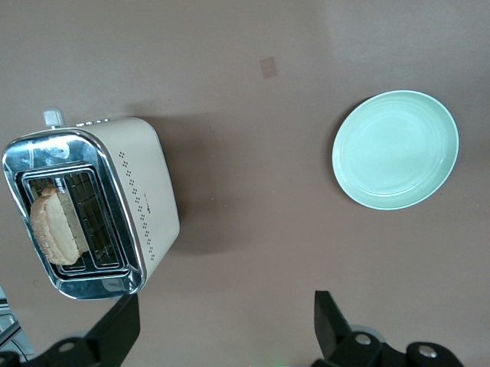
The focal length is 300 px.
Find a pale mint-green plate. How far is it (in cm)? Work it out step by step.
Pixel: (395, 145)
Edge pixels: (337, 179), (453, 121)
Apparent size = √((453 - 337)² + (179 - 121)²) = 130 px
Actual size ≈ 20.1 cm
Distance from the camera = focal length × actual size / apparent size = 300 × 20.1 / 130 = 46.4 cm
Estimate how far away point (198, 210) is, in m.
0.574
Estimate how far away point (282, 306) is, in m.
0.630
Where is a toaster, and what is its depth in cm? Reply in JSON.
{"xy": [108, 164], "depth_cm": 36.7}
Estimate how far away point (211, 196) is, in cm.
56.3
